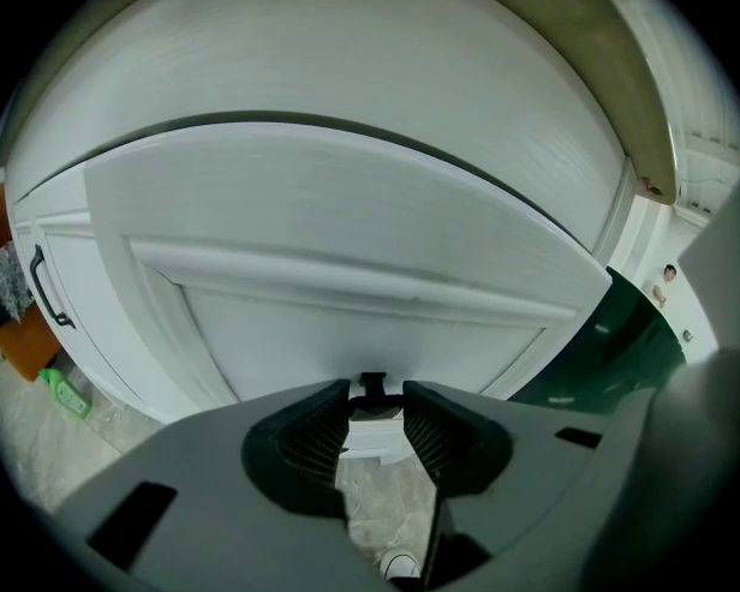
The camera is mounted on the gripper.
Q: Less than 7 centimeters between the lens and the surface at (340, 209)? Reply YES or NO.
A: YES
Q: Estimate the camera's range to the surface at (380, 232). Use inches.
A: Somewhere near 2.2 inches.
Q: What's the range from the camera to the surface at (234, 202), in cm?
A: Depth: 4.4 centimeters.
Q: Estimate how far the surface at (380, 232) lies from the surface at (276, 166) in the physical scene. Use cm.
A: The distance is about 3.6 centimeters.
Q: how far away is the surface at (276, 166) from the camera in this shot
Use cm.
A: I'd say 3.9 centimeters.
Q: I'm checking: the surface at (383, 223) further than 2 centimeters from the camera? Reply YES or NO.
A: YES
